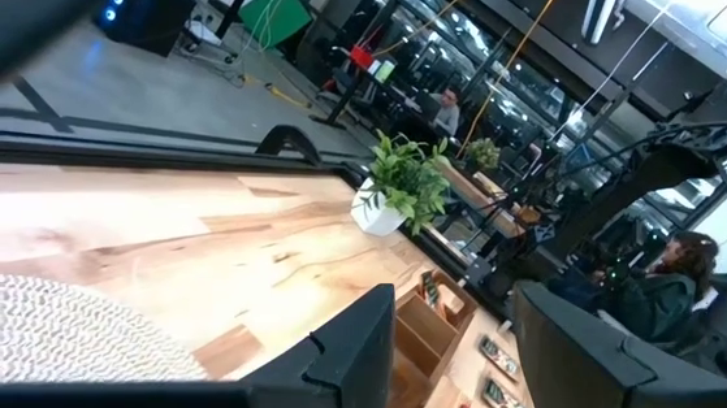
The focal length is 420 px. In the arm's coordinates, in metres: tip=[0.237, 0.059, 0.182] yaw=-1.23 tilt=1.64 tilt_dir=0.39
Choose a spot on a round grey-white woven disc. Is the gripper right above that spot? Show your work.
Round grey-white woven disc: pixel (76, 338)
Going straight down, the gripper lands: below the image
Gap right in the image ≈ -0.111 m
Gap up in the image ≈ 0.107 m
Image right, in the arm's axes = (cos(yaw), sin(yaw)) = (cos(-1.23), sin(-1.23)) = (0.334, -0.942)
Image up, in the arm's axes = (-sin(yaw), cos(yaw)) = (0.942, 0.334)
Move = gap right · image right + gap up · image up = -0.111 · (0.334, -0.942) + 0.107 · (0.942, 0.334) = (0.064, 0.140) m
New position = tip + move = (0.237, 0.059) + (0.064, 0.140) = (0.301, 0.199) m
Length of the move = √(0.064² + 0.140²) = 0.154 m
Lined up (within 0.02 m)? 0.154 ≥ 0.02, so no
